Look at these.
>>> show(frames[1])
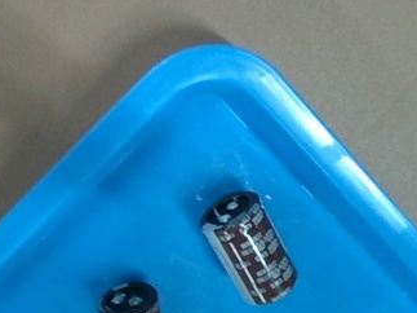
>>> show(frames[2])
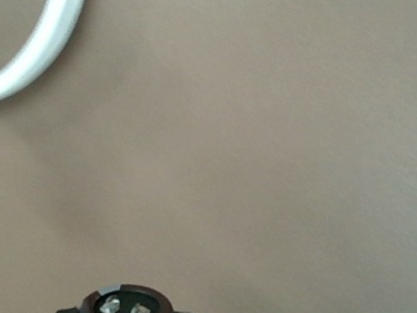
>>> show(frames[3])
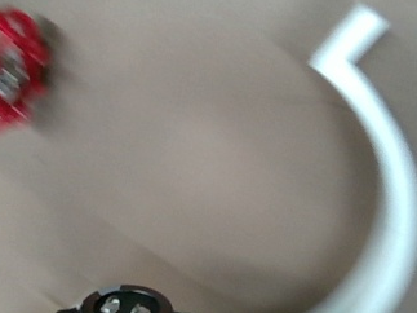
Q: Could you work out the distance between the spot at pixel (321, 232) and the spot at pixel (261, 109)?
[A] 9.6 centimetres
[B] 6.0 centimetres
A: B
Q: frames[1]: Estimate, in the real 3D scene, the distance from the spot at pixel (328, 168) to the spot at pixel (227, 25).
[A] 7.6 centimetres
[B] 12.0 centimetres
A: A
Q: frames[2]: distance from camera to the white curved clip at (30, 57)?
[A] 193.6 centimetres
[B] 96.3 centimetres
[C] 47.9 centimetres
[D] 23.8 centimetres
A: D
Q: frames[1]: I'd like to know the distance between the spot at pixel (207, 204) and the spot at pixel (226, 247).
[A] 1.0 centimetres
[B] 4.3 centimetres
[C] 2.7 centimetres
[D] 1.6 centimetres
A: C
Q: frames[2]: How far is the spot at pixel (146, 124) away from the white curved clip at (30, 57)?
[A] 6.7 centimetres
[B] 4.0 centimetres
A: A
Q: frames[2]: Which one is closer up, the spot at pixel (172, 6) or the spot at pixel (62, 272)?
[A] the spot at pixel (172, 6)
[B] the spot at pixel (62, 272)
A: A
